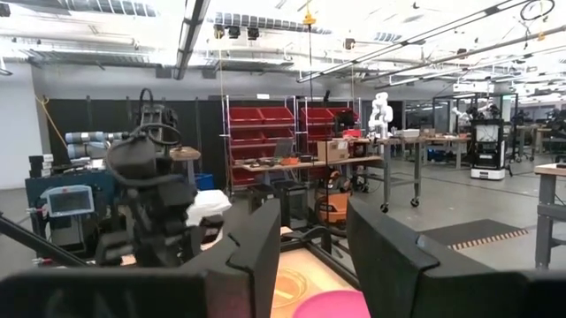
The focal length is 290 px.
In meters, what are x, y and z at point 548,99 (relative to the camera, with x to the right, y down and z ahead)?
(4.812, -1.121, 5.194)

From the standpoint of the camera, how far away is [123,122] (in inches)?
156.20

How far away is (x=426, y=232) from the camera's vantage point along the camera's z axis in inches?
116.96

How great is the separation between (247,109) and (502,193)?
398.5 cm

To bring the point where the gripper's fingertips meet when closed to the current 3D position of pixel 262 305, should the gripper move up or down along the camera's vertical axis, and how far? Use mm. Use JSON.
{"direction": "down", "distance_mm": 17}

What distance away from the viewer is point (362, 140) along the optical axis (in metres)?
3.67

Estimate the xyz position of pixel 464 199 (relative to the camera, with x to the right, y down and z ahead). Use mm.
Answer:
(2535, 539, 4014)

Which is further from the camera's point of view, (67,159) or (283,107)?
(283,107)

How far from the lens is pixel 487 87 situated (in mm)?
5544

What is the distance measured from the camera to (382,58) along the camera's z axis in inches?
209.67

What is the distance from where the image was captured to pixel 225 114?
4.34 metres

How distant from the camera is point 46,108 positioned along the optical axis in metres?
3.58

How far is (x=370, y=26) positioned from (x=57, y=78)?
4.83 metres

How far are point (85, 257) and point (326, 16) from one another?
4.17 metres

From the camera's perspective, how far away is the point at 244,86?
525.1cm

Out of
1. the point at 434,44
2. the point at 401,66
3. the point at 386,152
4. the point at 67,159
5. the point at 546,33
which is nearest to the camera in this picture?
the point at 67,159

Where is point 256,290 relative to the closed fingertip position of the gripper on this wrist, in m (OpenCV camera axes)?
(-0.017, 0.010, -0.047)

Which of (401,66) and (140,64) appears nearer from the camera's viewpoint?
(140,64)

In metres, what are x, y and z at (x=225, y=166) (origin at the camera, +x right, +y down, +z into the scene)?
(-0.870, 0.084, 4.286)

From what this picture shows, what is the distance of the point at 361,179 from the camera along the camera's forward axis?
461.2 cm

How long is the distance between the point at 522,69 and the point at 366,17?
11.038 ft

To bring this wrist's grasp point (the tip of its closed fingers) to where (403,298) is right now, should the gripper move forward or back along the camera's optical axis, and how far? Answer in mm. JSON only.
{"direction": "back", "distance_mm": 44}

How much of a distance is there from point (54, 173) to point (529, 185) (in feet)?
20.26

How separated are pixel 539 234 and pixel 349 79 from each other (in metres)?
4.24

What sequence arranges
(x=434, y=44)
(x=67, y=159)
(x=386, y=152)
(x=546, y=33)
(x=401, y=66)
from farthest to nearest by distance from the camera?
(x=401, y=66) > (x=434, y=44) > (x=546, y=33) > (x=386, y=152) > (x=67, y=159)

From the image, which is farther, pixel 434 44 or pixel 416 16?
pixel 434 44

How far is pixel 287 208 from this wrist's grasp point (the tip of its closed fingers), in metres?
3.01
